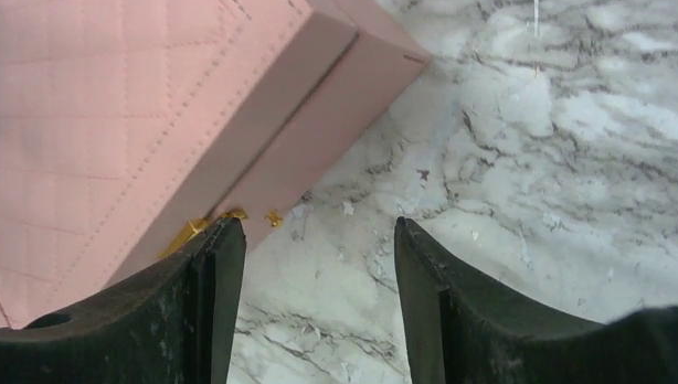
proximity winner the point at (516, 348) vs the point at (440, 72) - The point at (516, 348)
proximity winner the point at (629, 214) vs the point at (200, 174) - The point at (200, 174)
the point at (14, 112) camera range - 20.8 cm
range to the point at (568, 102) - 20.7 cm
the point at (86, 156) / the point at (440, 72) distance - 16.1 cm
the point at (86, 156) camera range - 18.6 cm
